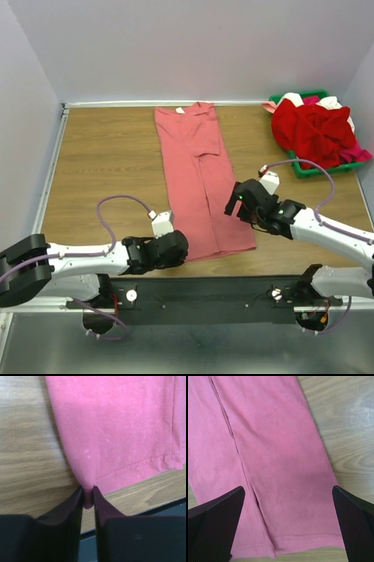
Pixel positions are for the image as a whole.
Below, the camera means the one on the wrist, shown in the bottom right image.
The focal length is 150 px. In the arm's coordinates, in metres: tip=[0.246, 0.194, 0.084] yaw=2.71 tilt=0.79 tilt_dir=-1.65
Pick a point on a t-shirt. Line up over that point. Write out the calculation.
T-shirt: pixel (273, 453)
Where the gripper would land: (306, 476)
Gap right in the image ≈ -0.049 m
Gap up in the image ≈ 0.032 m
Image right, in the arm's axes = (cos(yaw), sin(yaw)) = (cos(2.71), sin(2.71)) = (-0.908, 0.418)
Image up, in the arm's axes = (-sin(yaw), cos(yaw)) = (-0.418, -0.908)
Move = gap right × image right + gap up × image up = -0.049 × (-0.908, 0.418) + 0.032 × (-0.418, -0.908) = (0.031, -0.050) m
New position = tip + move = (0.246, 0.194) + (0.031, -0.050) = (0.277, 0.144) m
Length of the move = √(0.031² + (-0.050)²) = 0.059 m
Lined up to begin with (within 0.02 m)? 0.059 ≥ 0.02, so no
